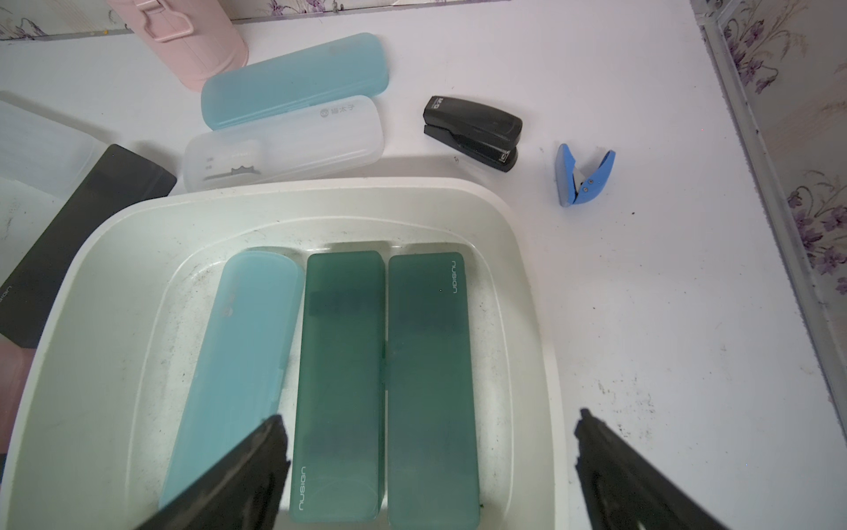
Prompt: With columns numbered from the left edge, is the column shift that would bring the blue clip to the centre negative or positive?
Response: negative

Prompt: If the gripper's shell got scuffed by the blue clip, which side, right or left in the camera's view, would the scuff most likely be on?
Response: right

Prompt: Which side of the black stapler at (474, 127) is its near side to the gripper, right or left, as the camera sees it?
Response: left

